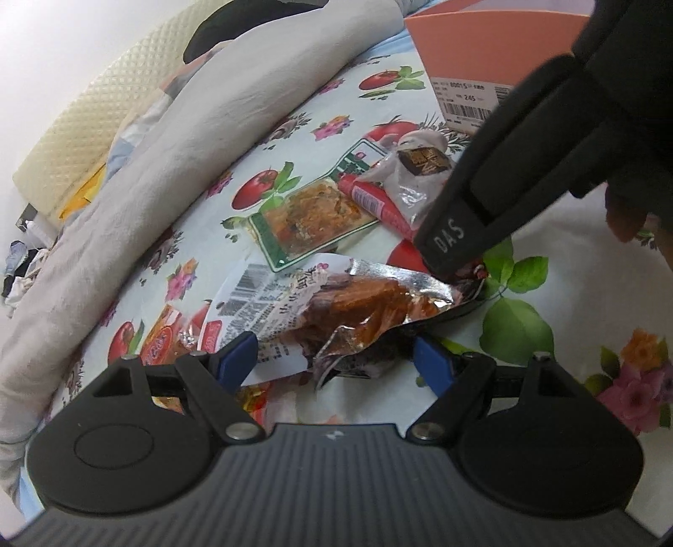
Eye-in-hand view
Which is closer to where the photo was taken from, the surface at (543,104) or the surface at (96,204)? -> Closer: the surface at (543,104)
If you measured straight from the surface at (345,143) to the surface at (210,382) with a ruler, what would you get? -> Just about 12.1 inches.
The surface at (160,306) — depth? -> The depth is 12.2 inches.
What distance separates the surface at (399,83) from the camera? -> I'd say 15.1 inches.
